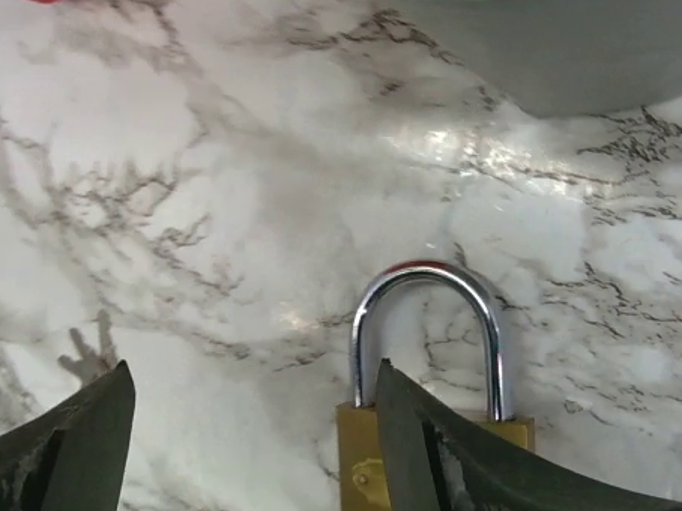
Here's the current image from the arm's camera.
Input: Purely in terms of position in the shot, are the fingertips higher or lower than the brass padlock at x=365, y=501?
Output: The fingertips are higher in the shot.
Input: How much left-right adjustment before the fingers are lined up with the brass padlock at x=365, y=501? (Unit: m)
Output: Around 0.037 m right.
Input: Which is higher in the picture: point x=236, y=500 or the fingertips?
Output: In the picture, the fingertips appear higher than point x=236, y=500.
